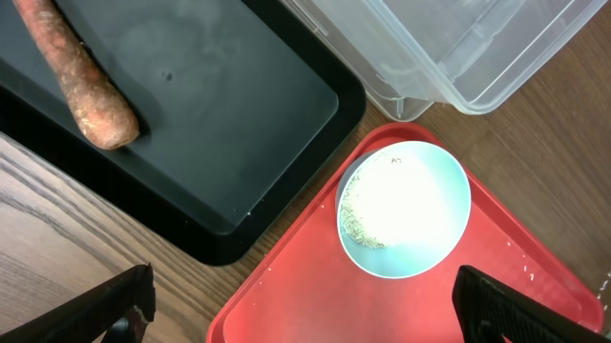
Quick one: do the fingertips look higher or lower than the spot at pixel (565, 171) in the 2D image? The fingertips are lower in the 2D image.
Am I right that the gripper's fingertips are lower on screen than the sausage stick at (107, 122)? Yes.
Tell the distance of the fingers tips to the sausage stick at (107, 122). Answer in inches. Estimated at 8 in.
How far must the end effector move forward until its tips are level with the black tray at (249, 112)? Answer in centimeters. 18 cm or so.
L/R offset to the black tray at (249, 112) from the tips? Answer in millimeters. Best guess: 47 mm left.
